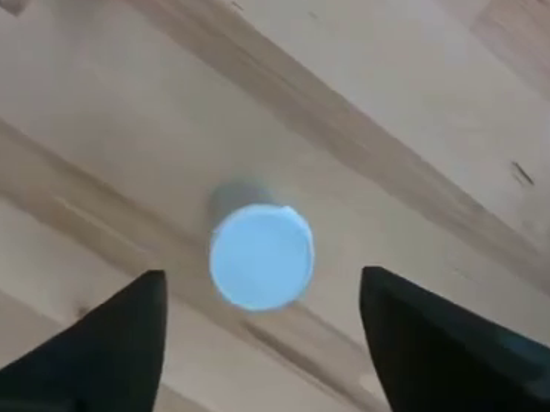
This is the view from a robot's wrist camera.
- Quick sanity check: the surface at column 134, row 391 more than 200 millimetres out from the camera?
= no
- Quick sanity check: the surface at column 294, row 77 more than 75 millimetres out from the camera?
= yes
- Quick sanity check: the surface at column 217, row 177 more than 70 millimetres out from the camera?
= yes
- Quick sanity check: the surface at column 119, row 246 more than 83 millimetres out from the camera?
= yes
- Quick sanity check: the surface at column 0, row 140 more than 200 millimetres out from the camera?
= no
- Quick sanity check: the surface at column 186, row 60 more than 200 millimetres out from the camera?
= no
